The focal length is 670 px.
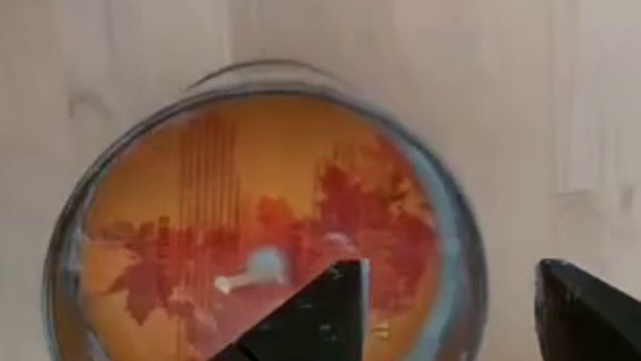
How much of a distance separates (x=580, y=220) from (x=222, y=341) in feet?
0.415

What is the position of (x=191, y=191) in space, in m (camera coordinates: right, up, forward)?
(-0.024, -0.002, 0.127)

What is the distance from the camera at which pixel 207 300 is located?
132 millimetres

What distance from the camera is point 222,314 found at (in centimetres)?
13.3

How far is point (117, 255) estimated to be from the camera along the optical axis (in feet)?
0.420

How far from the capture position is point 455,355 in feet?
0.416

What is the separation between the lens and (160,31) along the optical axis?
0.190 m

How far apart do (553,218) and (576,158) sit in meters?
0.020

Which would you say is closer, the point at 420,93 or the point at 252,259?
the point at 252,259

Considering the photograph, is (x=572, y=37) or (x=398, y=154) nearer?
(x=398, y=154)

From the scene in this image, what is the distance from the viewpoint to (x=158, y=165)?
0.411 feet

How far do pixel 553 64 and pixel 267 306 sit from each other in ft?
0.390

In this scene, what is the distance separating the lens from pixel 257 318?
134mm

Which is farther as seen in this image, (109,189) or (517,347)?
(517,347)

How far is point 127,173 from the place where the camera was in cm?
12.5

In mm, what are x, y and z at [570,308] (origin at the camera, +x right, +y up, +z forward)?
(33, -17, 84)

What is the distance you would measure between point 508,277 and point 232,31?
11.4 cm

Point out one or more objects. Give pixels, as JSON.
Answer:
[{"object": "orange glass candle jar", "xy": [261, 282]}]
